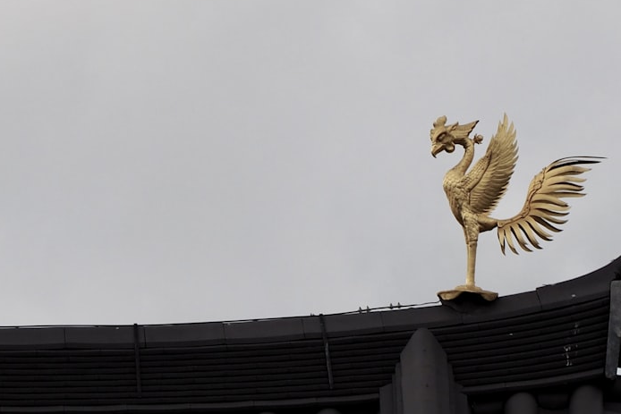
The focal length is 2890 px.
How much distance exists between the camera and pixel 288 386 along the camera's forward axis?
6511 cm

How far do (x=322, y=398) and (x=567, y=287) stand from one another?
6053 millimetres

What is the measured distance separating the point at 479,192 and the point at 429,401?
5.36 meters

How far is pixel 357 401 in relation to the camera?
6478cm

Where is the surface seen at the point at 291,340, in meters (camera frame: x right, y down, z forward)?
(-0.44, 3.03, 65.60)

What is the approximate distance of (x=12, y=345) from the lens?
6557 centimetres

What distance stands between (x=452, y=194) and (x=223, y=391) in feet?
22.7

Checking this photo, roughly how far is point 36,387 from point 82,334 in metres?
1.67

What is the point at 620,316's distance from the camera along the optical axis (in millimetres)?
63709

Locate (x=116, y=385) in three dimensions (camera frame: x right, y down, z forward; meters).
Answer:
(-4.37, 4.04, 65.29)

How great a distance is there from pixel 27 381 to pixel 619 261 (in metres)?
13.6

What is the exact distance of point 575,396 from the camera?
64.0 meters

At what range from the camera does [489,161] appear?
218ft

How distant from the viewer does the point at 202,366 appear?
6532 centimetres

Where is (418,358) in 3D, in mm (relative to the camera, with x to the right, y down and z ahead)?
(2405, 3373, 64375)

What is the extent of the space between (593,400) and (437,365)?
11.7 feet

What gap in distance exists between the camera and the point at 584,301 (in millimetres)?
64311

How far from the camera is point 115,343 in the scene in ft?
216
